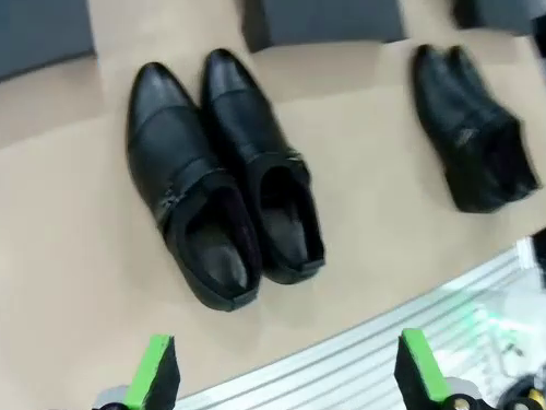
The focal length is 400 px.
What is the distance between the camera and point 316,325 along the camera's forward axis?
18.35 inches

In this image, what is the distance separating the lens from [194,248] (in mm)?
367

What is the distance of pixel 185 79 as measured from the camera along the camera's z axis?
17.64 inches

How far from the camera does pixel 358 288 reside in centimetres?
49.2

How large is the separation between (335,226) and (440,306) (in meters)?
0.367

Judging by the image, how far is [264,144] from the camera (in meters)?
0.385

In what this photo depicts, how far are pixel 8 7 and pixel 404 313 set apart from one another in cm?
75.0

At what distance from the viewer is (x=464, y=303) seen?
28.59 inches

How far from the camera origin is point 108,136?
410 mm

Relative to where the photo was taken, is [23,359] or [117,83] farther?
[117,83]

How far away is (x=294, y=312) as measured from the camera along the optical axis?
0.459 m

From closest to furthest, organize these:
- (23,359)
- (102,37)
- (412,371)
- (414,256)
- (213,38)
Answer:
1. (412,371)
2. (23,359)
3. (102,37)
4. (213,38)
5. (414,256)

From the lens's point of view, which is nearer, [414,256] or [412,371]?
[412,371]

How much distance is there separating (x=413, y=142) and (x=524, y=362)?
578 mm

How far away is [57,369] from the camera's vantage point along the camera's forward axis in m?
0.361

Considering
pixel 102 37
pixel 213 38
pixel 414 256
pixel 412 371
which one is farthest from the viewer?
pixel 414 256

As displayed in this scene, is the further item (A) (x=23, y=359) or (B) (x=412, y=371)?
(A) (x=23, y=359)

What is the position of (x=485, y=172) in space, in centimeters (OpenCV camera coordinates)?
(29.9, -5.0, 50.4)

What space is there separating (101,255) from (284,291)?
21.3 centimetres

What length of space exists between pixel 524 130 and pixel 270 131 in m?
0.571

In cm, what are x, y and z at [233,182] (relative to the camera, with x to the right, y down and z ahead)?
(-3.6, -2.1, 35.1)

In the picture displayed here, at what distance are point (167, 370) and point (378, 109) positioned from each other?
19.45 inches

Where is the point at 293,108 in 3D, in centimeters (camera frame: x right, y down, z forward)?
(2.5, -12.2, 49.2)
